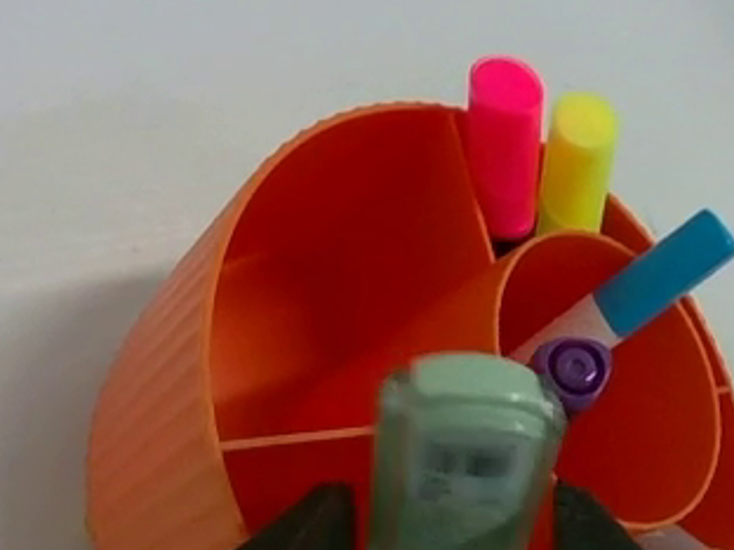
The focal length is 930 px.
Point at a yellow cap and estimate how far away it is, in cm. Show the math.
Pixel: (584, 128)
Opposite edges: (543, 160), (608, 171)
Apparent size = √((608 - 543)² + (171 - 160)²) = 66 px
Actual size ≈ 1.6 cm
Depth = focal length · actual size / apparent size = 930 · 1.6 / 66 = 22.5 cm
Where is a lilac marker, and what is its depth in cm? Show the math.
Pixel: (575, 367)
Opposite edges: (555, 338), (599, 396)
Apparent size = √((599 - 555)² + (396 - 338)²) = 73 px
Actual size ≈ 1.1 cm
Depth = focal length · actual size / apparent size = 930 · 1.1 / 73 = 14.0 cm
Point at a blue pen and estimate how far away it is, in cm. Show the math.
Pixel: (643, 292)
Opposite edges: (609, 278), (644, 326)
Apparent size = √((644 - 609)² + (326 - 278)²) = 59 px
Actual size ≈ 1.2 cm
Depth = focal length · actual size / apparent size = 930 · 1.2 / 59 = 18.9 cm
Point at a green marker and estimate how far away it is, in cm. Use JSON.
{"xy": [469, 421], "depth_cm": 12.9}
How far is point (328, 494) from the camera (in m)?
0.139
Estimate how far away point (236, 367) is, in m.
0.249
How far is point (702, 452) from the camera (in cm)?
19.4
